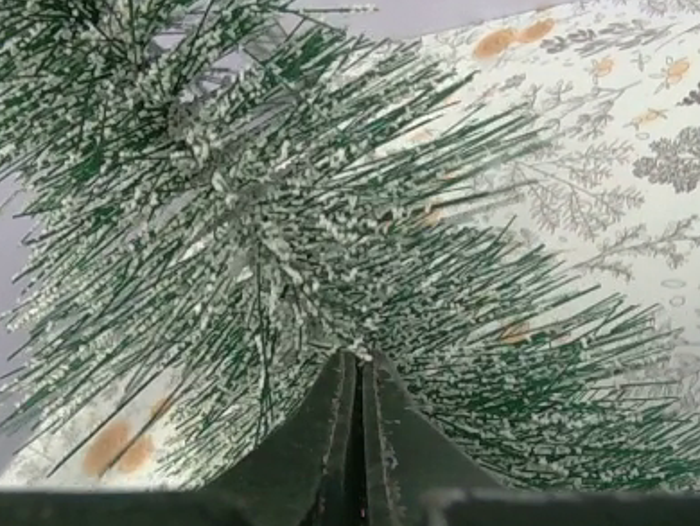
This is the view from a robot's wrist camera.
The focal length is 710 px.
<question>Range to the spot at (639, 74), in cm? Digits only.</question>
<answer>45.8</answer>
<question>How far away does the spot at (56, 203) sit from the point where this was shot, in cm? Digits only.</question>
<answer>16.1</answer>
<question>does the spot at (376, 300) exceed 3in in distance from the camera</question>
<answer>Yep.</answer>
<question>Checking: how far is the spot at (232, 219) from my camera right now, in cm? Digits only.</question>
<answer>16.8</answer>
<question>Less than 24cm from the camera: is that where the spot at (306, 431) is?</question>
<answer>Yep.</answer>
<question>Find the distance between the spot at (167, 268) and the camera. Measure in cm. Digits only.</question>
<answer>16.7</answer>
